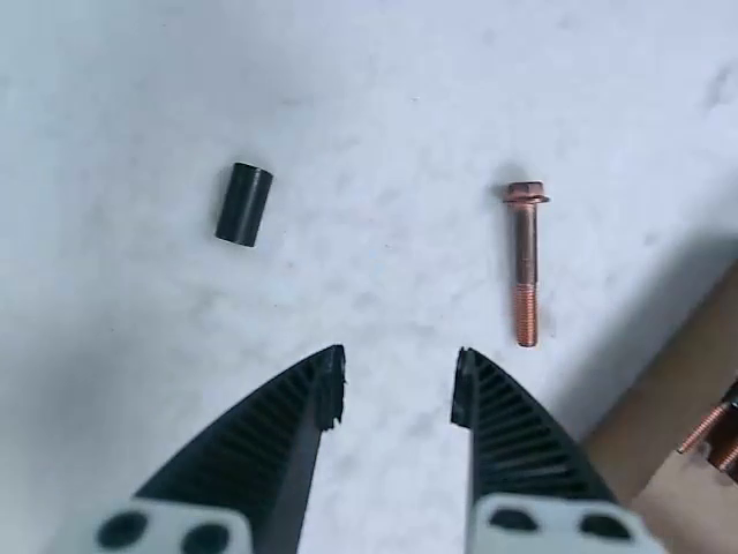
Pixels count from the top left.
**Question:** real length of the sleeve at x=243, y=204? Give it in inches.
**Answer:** It comes to about 1.3 inches.

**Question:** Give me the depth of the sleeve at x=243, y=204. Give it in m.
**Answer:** 0.214 meters.

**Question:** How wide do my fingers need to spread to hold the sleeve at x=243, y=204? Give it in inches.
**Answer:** Somewhere near 0.6 inches.

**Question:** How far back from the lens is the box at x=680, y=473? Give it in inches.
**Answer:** Somewhere near 9.4 inches.

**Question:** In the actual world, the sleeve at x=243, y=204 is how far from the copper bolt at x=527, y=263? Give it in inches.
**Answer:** It comes to 4.8 inches.

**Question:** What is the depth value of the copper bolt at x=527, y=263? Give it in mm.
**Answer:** Roughly 222 millimeters from the viewpoint.

